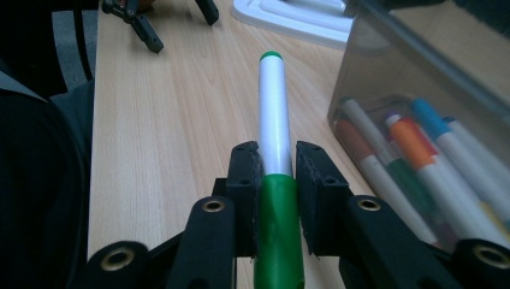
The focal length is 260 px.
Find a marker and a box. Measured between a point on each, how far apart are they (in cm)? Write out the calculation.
Marker: at (491, 190), depth ≈ 13.6 cm
Box: at (426, 63), depth ≈ 13.5 cm
Gap across the image ≈ 7.5 cm
Depth gap = 13.6 − 13.5 = 0.1 cm
Total distance = √(gap across the image² + depth gap²) = √(7.5² + 0.1²) = 7.5 cm
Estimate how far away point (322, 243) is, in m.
0.073
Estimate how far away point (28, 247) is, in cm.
20.1
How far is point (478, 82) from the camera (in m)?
0.125
